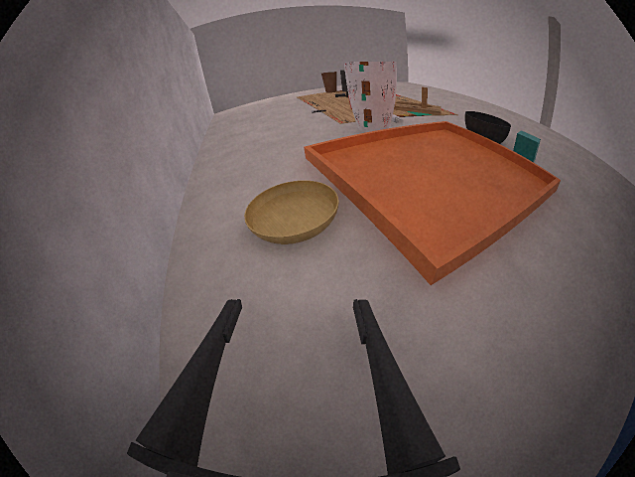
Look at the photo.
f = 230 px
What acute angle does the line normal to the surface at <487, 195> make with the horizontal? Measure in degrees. About 90 degrees
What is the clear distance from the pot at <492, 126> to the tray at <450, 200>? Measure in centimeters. About 1.4 cm
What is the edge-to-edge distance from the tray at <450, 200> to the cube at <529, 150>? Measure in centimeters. About 3.9 cm
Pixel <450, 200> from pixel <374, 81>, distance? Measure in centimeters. About 24.6 cm
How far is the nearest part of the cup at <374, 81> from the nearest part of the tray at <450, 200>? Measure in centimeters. About 2.9 cm
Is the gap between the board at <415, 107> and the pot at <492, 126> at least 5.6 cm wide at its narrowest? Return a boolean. True
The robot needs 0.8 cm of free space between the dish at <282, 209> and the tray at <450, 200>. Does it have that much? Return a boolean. True
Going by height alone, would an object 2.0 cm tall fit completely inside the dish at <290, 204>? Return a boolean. False
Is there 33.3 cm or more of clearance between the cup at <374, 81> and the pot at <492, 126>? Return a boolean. False
